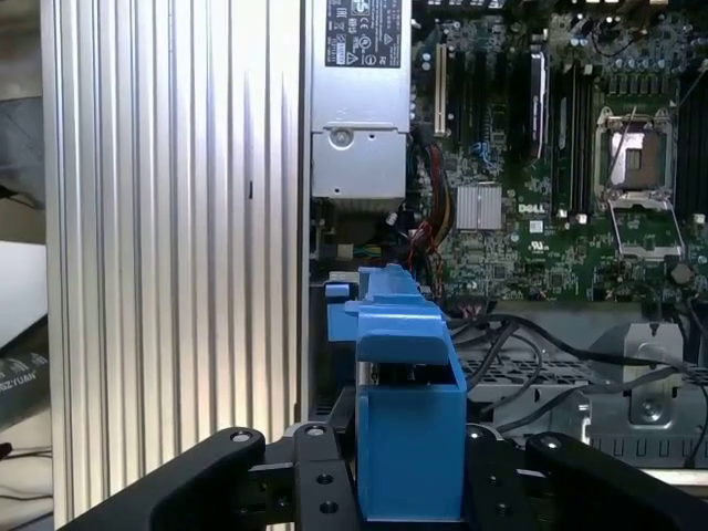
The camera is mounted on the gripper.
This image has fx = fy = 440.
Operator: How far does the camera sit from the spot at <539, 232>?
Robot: 0.436 m.
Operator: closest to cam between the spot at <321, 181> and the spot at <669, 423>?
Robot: The spot at <321, 181>.
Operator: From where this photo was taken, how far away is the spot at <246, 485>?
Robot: 0.098 m.
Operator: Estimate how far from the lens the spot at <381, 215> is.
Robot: 0.410 m.
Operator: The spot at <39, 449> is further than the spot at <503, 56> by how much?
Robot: 0.123 m.
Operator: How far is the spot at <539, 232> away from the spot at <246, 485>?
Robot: 0.408 m.
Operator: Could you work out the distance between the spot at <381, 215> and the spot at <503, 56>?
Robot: 0.200 m.
